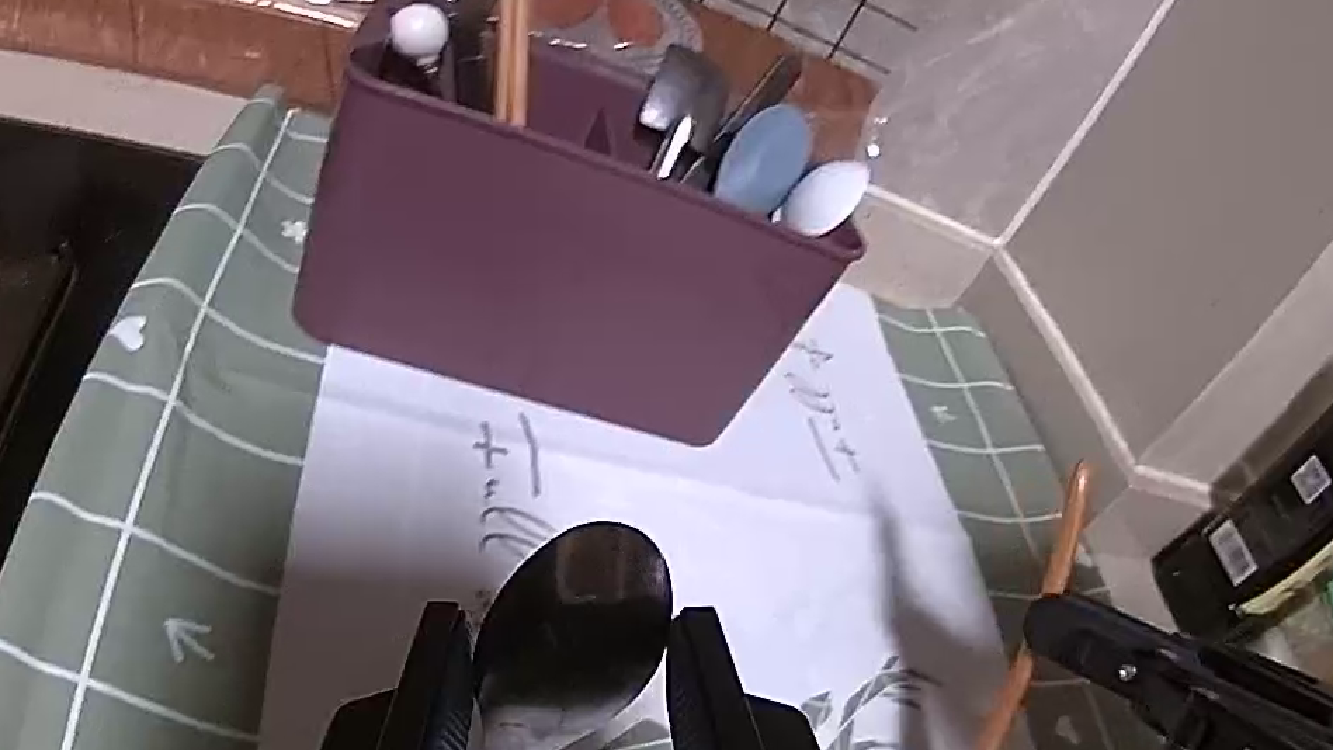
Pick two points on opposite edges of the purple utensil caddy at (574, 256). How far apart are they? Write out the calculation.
True size: about 13.2 cm
Edge pixels: (532, 400), (628, 79)
Size in pixels = sqrt((628 - 532)^2 + (400 - 79)^2) = 335 px
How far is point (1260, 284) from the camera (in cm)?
33.3
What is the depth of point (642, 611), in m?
0.12
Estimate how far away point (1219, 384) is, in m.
0.36
